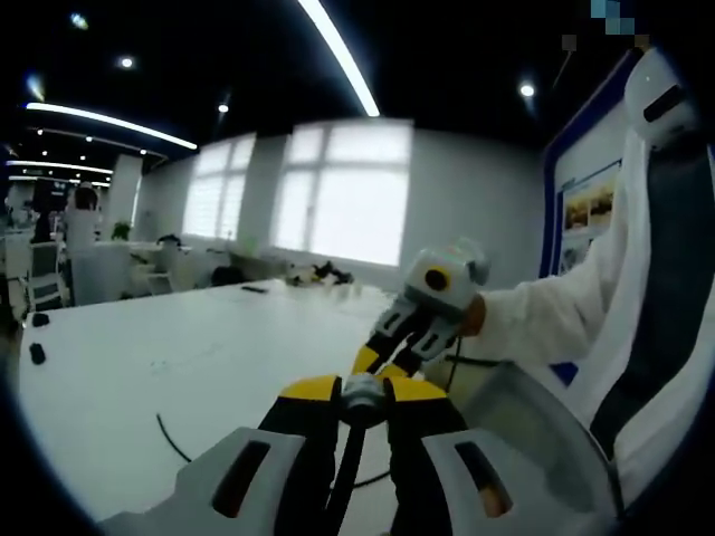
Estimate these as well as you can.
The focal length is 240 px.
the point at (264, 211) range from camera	9 ft.
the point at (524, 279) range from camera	7 ft.
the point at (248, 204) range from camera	10 ft.
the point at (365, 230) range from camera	8 ft.
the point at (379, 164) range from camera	8 ft.
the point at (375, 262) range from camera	8 ft.
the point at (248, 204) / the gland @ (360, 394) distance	11 ft.
